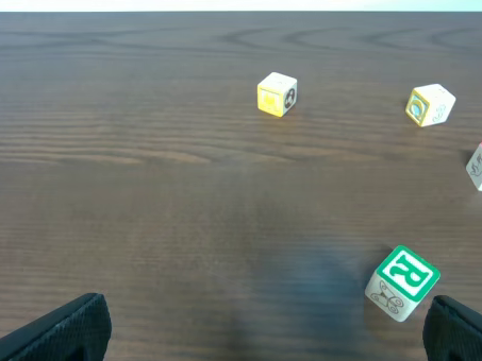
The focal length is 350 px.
Input: Suppose the lens is sharp at the distance of the cube at <277, 88>. Is the green block at <412, 275> blurry from being in front of the focus or behind the focus?
Output: In front of the focus
Input: If the green block at <412, 275> and the cube at <277, 88> were lined up directly in front of the lens without changing how far each is from it, which would stay fully visible, the green block at <412, 275> or the cube at <277, 88>?
Output: The green block
Input: Which side edge of the image does the green block at <412, 275> manage to be nearer to than the cube at <277, 88>, left or right?
Output: Right
Input: Should I tell a person facing the camera to turn to their left from the cube at <277, 88> to find the green block at <412, 275>?
Output: Yes
